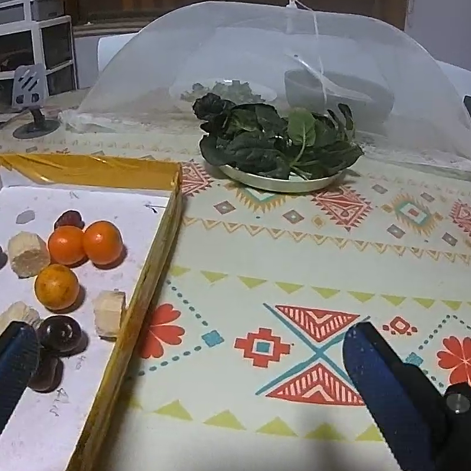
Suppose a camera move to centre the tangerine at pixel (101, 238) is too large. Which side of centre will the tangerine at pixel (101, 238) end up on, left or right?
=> Right
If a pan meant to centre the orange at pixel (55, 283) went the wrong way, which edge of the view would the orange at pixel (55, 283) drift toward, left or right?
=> Left
